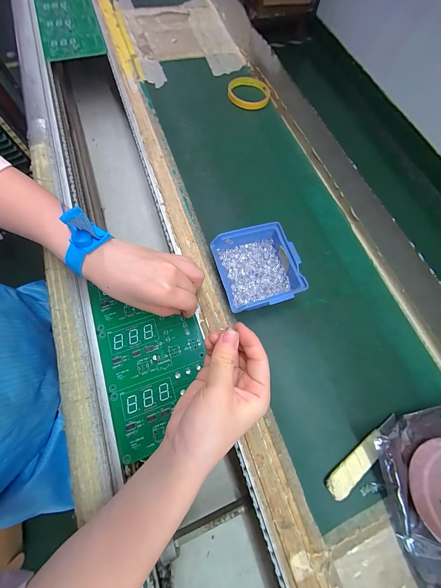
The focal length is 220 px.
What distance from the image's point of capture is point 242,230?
0.931ft

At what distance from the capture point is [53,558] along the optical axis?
0.610 ft

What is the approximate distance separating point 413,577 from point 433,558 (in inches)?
1.09

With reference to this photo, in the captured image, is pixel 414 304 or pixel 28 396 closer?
pixel 28 396

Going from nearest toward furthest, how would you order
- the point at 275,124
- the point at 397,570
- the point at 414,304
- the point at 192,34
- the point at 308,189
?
the point at 397,570 < the point at 414,304 < the point at 308,189 < the point at 275,124 < the point at 192,34

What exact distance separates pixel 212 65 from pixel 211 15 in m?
0.210

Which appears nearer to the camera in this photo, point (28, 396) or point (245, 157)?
point (28, 396)

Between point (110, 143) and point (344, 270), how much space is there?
1.995 ft

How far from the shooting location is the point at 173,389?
270mm

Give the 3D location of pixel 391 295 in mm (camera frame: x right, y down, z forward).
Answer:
(246, 2, 319)

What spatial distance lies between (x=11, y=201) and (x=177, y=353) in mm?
250

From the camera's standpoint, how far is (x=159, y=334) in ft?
0.955

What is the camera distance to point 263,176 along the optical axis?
0.375 metres

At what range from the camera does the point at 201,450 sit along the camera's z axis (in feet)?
0.538

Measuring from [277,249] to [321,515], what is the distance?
0.991 ft

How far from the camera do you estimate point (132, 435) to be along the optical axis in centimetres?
25.3

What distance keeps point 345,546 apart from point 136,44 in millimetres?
915

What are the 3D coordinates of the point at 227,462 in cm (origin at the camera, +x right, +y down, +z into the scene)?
(1.1, 25.6, 33.8)

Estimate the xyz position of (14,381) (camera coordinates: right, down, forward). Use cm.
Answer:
(-20.5, 8.8, 22.1)

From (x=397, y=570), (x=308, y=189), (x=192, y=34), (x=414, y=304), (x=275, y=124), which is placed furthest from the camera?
(x=192, y=34)

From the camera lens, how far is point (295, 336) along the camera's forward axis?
29.5 centimetres

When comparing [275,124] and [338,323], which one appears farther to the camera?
[275,124]

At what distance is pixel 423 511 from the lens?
22.1cm
